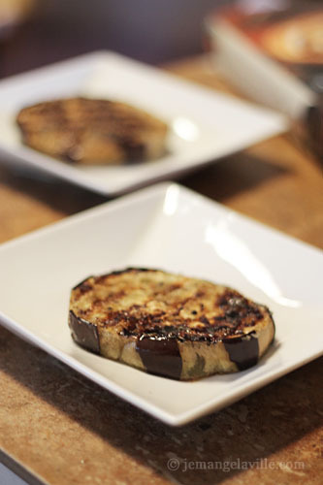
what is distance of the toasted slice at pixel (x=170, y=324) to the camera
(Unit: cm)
The depth is 59 cm.
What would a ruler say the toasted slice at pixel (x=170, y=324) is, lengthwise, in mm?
100 mm end to end.
